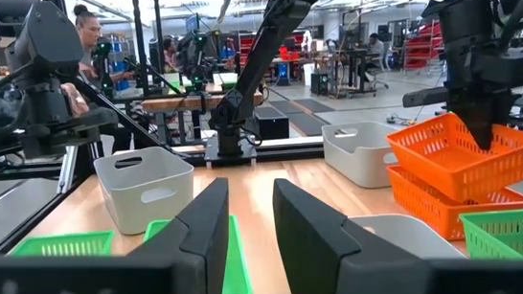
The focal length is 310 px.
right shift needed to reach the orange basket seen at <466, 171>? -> Yes
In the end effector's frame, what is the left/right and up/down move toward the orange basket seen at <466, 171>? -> 11.1 in to the right and 4.3 in down
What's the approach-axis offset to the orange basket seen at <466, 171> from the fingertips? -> About 9.4 in
